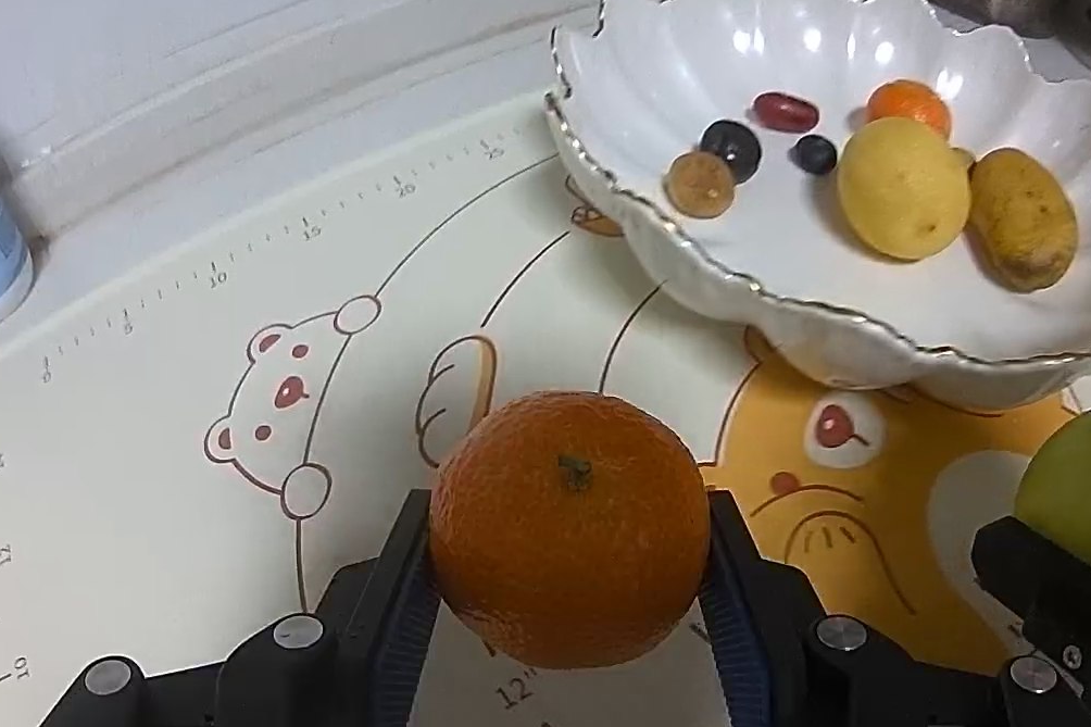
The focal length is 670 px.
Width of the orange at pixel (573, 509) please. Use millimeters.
43 mm.
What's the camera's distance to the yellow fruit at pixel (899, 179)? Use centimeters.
21.9 cm.
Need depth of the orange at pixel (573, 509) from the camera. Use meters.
0.092 m.
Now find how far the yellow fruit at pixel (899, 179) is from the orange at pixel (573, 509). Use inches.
7.6 in.
